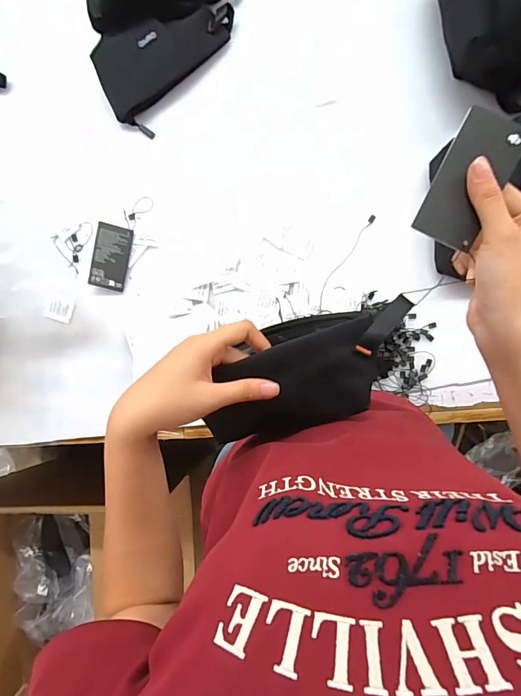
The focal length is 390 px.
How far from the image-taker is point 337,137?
0.60m

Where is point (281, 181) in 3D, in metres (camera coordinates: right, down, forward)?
(0.030, -0.233, 0.601)

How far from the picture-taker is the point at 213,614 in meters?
0.18

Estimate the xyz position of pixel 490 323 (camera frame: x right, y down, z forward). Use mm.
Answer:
(176, -16, 305)

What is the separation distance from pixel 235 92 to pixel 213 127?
5.8 centimetres

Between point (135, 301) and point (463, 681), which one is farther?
point (135, 301)

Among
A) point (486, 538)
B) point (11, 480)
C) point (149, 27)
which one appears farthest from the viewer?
point (11, 480)

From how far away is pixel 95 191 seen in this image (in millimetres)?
608

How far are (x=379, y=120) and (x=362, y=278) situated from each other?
0.22 metres

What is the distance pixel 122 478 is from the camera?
0.31m

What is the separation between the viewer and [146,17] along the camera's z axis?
1.936ft

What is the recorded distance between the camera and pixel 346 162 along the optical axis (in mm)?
596

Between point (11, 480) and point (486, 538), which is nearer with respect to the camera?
point (486, 538)

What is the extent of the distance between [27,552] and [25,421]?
1.758 feet

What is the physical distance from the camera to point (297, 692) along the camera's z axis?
0.15 m

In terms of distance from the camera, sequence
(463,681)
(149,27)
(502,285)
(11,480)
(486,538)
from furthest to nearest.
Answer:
(11,480) → (149,27) → (502,285) → (486,538) → (463,681)

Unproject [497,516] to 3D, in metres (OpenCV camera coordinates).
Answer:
(0.127, 0.091, 0.200)

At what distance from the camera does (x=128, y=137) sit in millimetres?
617

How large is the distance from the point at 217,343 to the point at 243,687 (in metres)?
0.22

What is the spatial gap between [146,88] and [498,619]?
70.8 cm

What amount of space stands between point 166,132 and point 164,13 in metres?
0.14

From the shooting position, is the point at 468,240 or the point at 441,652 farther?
the point at 468,240

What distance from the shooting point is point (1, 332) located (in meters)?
0.60
